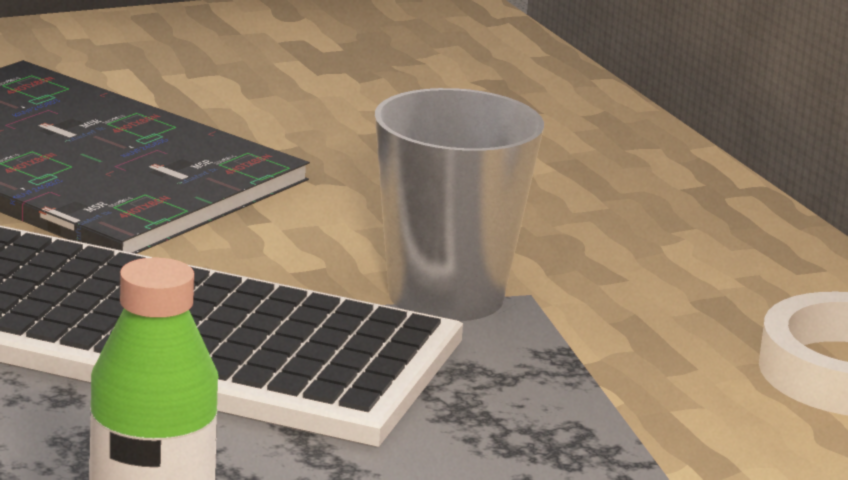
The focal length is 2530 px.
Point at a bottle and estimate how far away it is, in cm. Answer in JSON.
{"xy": [154, 383], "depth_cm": 103.7}
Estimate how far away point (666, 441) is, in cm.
126.7
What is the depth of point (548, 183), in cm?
156.5
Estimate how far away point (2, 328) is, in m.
1.298
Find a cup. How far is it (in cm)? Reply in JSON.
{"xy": [453, 196], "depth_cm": 133.5}
